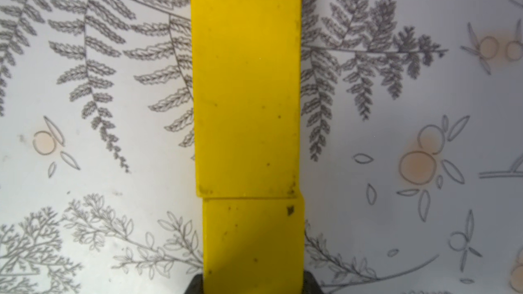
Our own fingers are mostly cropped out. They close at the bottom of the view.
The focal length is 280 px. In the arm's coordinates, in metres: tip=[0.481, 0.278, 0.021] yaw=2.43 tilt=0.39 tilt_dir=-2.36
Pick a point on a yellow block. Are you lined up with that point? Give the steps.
Yellow block: pixel (252, 246)
Going straight down, the gripper lands at: (251, 288)
Error right in the image ≈ 0.000 m
Error up in the image ≈ 0.020 m
Image right, in the arm's axes = (cos(yaw), sin(yaw)) = (cos(2.43), sin(2.43)) = (-0.757, 0.653)
Image up, in the arm's axes = (-sin(yaw), cos(yaw)) = (-0.653, -0.757)
Move = error right * image right + error up * image up = 0.000 * (-0.757, 0.653) + 0.020 * (-0.653, -0.757) = (-0.013, -0.015) m
New position = tip + move = (0.481, 0.278) + (-0.013, -0.015) = (0.468, 0.263) m
Distance to move = sqrt((-0.013)^2 + (-0.015)^2) = 0.01985 m
Lined up (within 0.02 m)? 0.01985 < 0.02, so yes
